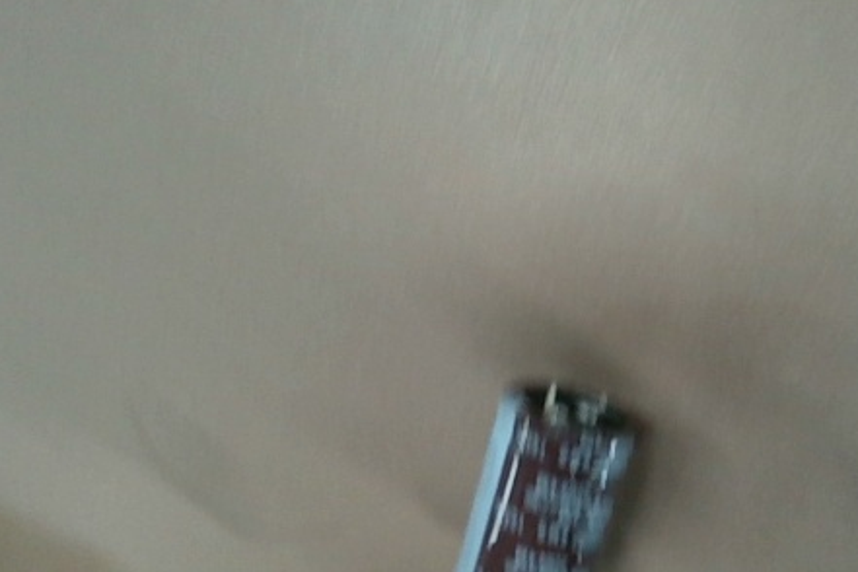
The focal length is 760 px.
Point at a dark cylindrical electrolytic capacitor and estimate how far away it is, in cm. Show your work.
Location: (563, 444)
Opposite edges: (477, 495), (605, 529)
Apparent span = sqrt((605 - 477)^2 + (529 - 495)^2) = 132 px
True span ≈ 2.7 cm
Depth = focal length * true span / apparent span = 760 * 2.7 / 132 = 15.5 cm
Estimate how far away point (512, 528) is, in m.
0.150
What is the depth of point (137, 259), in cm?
18.2
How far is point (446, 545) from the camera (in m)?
0.185
